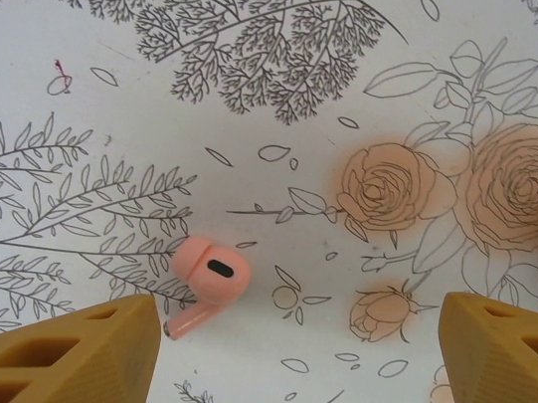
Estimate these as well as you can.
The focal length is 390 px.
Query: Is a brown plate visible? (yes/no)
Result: no
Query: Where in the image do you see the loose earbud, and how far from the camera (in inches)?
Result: x=209, y=282, 4.1 inches
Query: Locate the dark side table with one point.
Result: no dark side table in view
